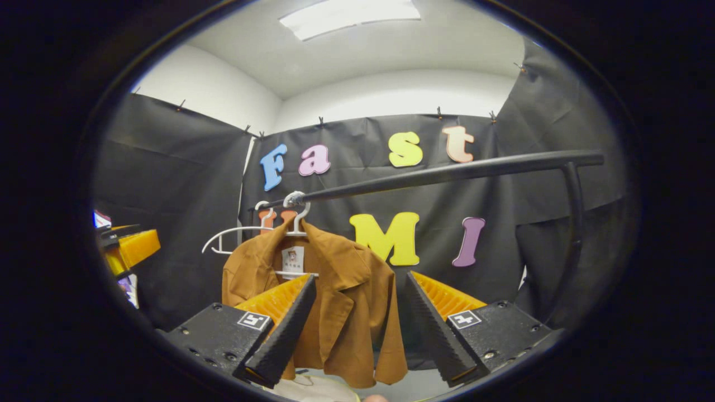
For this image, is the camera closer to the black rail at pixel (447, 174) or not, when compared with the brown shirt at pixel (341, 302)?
Yes
